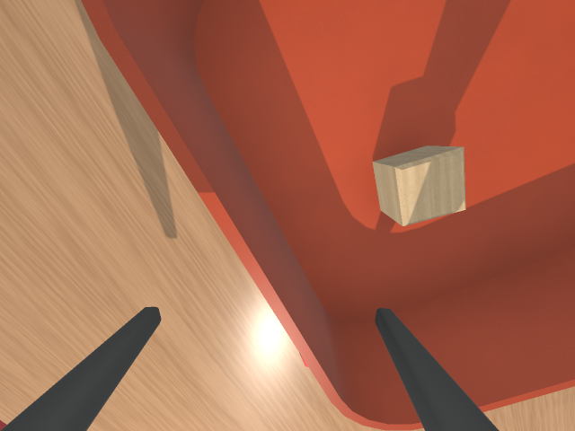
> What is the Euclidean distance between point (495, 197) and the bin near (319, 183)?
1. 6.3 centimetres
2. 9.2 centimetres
2.
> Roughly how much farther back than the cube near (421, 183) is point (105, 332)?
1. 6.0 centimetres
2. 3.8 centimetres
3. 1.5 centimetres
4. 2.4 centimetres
1.
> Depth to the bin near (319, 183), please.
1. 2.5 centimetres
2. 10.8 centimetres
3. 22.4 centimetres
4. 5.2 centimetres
2.
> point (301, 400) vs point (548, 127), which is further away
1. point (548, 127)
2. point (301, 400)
2.
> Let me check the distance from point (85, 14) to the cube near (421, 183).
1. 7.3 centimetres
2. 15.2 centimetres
2.
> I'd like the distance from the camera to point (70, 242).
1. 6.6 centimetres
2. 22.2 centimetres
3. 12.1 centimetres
3.
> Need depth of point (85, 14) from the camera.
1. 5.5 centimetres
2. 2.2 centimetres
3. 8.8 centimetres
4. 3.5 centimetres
3.
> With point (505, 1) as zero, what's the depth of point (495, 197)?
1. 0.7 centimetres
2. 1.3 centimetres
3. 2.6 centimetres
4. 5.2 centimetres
3.
